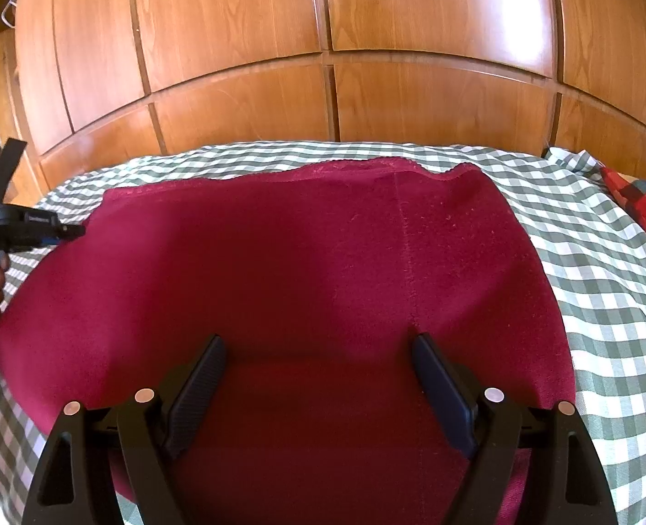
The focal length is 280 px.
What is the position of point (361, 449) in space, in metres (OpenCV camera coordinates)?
(0.013, 0.061, 0.078)

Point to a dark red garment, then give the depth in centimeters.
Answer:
(296, 258), 14.5 centimeters

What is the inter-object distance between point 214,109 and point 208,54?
115 mm

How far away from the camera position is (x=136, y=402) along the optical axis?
0.060 m

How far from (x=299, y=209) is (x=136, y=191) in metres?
0.171

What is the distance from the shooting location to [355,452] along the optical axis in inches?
3.04

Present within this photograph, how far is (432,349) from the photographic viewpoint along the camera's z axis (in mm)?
92

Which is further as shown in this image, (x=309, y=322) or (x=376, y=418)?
(x=309, y=322)

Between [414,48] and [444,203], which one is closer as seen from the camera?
[444,203]

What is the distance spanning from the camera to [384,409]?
0.289 feet

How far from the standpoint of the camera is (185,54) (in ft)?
1.255

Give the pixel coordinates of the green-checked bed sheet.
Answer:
(617, 281)

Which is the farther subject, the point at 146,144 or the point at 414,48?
the point at 146,144

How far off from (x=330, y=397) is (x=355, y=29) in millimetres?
467

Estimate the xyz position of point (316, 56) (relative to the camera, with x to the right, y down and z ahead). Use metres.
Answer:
(-0.009, -0.329, 0.365)

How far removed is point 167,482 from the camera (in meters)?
0.038

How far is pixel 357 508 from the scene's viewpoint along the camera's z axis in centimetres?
6.3

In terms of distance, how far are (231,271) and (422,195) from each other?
126 millimetres

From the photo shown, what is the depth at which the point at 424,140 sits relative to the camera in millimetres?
415
